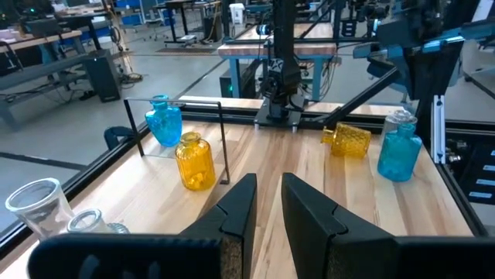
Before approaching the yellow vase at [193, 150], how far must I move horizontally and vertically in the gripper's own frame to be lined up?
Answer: left by 104mm; down by 102mm
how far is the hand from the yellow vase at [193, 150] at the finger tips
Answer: 326mm
